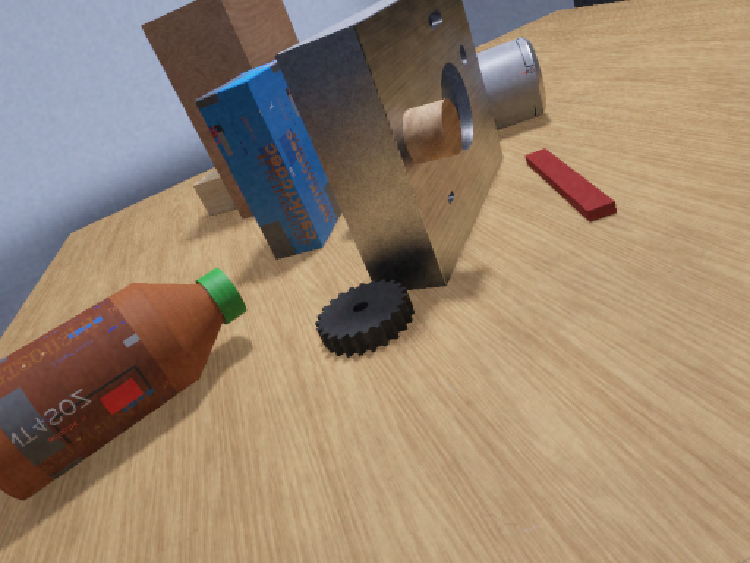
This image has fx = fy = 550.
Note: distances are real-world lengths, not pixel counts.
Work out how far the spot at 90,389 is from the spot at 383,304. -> 14.1cm.
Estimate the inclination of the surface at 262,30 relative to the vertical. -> 0 deg.
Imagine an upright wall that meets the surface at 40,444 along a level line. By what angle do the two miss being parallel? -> 2 deg.
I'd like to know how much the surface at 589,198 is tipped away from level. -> 1 deg.
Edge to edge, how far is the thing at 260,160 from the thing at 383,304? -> 10.1cm.
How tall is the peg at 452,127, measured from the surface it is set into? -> 2.0cm.
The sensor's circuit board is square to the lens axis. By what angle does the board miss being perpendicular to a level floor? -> 27 deg.
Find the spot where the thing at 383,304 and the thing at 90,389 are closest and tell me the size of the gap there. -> 4.4cm.
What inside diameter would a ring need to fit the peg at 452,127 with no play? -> 2.7cm.
